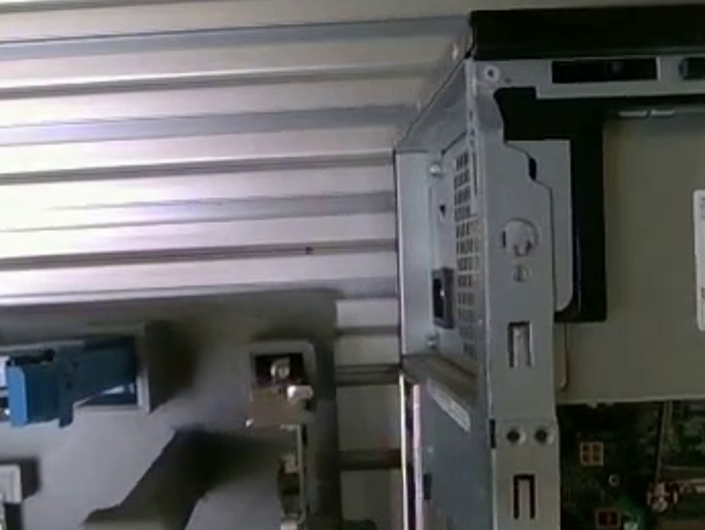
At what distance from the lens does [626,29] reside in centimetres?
21.1

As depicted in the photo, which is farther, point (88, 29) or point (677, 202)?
point (88, 29)

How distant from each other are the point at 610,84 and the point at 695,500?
0.232 metres

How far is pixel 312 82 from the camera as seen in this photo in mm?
373

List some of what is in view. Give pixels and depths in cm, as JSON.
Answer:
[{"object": "ram", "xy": [286, 504], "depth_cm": 29.6}, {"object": "counter", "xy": [35, 5], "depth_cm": 36.6}]

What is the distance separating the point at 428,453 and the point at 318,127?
0.159 m

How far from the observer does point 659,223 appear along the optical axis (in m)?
0.221

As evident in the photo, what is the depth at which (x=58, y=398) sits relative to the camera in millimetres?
219

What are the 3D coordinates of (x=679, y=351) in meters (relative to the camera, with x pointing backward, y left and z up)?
(-0.221, -0.087, -0.023)

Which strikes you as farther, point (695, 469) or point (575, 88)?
point (695, 469)

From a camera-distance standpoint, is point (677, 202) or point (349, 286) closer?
point (677, 202)

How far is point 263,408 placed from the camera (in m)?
0.247

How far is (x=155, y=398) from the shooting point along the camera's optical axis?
0.337m

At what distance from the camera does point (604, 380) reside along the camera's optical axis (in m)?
0.219

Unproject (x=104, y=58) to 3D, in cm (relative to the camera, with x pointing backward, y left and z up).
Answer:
(-36.8, 11.5, 9.6)

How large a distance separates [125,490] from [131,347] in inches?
3.06

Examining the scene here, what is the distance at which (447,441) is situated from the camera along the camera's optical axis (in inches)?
10.23

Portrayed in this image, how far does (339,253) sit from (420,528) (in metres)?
0.127
